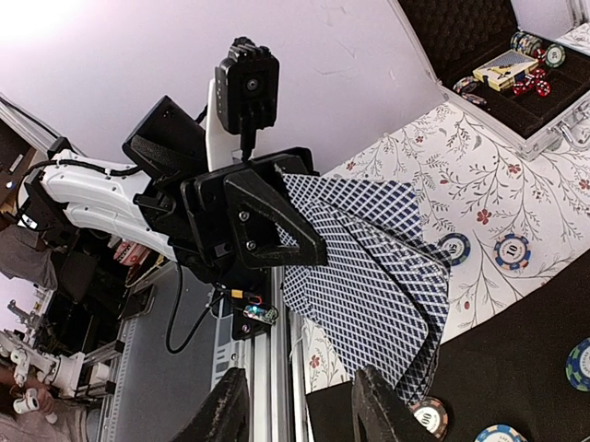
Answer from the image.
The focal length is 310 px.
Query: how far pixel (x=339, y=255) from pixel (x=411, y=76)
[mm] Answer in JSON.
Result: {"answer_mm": 463}
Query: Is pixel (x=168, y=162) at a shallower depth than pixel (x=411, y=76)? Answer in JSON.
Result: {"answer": true}
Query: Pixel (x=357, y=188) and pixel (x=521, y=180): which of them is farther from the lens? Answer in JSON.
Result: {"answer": "pixel (x=521, y=180)"}
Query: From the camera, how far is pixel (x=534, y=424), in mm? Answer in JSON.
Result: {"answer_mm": 161}
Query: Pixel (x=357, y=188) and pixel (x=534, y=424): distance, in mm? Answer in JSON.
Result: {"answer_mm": 242}
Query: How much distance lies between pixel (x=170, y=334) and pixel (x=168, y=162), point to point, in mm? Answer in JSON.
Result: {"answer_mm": 428}
